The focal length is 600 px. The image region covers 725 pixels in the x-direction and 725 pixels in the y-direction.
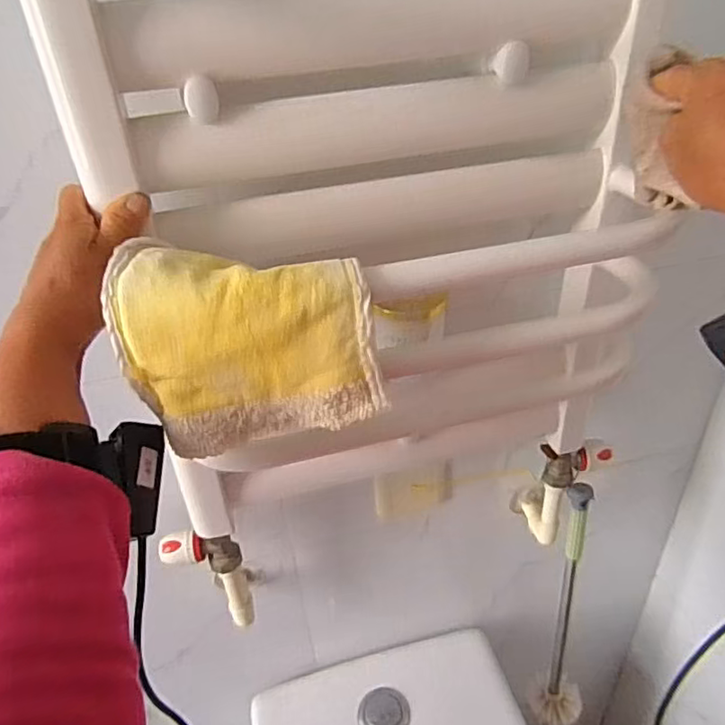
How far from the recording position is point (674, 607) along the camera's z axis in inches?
39.94

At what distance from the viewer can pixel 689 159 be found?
0.353 metres

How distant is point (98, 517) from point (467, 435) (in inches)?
20.96

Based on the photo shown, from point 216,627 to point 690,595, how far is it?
2.492 feet

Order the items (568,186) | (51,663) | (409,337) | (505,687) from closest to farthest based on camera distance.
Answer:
(51,663) → (409,337) → (568,186) → (505,687)

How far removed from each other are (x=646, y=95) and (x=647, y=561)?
0.865 m

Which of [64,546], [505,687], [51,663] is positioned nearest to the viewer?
[51,663]

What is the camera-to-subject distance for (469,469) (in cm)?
81.1

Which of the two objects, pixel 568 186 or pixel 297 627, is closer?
pixel 568 186

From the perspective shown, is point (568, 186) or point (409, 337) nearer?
point (409, 337)

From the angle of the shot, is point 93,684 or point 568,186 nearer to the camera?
point 93,684

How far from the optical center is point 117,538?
32.0 centimetres

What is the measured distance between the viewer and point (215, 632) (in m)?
0.877

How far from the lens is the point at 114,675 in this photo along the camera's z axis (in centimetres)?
27.0

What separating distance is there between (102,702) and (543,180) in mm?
561

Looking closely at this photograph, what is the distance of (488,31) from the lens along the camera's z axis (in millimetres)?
469

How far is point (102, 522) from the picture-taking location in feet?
1.004

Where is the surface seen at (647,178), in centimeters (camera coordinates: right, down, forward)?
(19.9, -12.8, 42.0)

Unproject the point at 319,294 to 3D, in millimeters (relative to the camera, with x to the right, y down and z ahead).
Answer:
(-24, -39, 342)

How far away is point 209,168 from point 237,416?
7.78 inches

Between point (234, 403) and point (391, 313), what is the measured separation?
212 mm

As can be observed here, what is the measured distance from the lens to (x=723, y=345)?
0.338m

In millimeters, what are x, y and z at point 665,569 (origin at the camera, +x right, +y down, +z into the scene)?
(511, 351, 1007)
